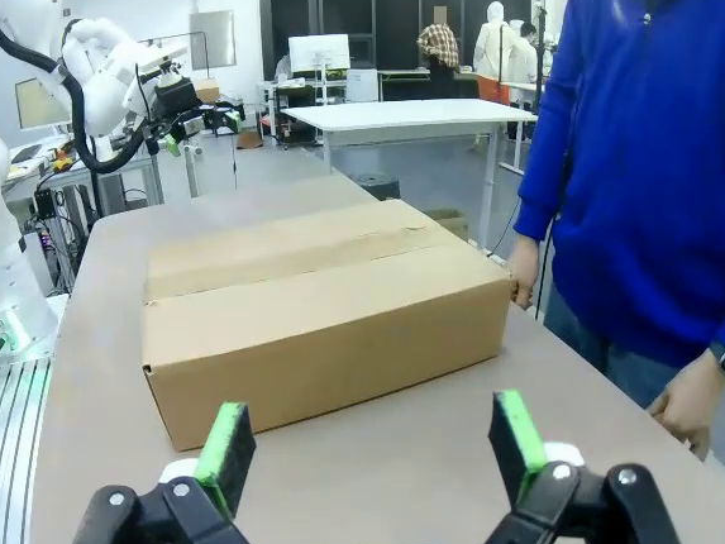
> At what distance from the camera does the spot at pixel (239, 385) appear? I need it in cm. Leave out the unit.
36.0
> How far away does the box located at (313, 305) sit from the point where this was shot? I need it in cm. Leave out the unit.
39.6
> What's the front-to-back distance from the spot at pixel (277, 461) to the spot at pixel (53, 225), relative to the camera? I need it in cm. Leave out the unit.
157.8
> How far away from the viewer does the spot at pixel (486, 109) sit? I need it in cm. Leave out the unit.
215.8
> The spot at pixel (147, 405) is it farther from camera than the spot at pixel (58, 304)?
no
> Let me check the distance from the box located at (313, 305) to the spot at pixel (147, 405). I need it in cm. Leave out the unit.
21.1
> What's the z-distance of the spot at pixel (680, 318) from the camera? I need it in cm. Leave out the unit.
50.2
> What's the spatial distance between the spot at pixel (486, 109) and the spot at pixel (277, 461)? I need it in cm. Leave out the unit.
215.8
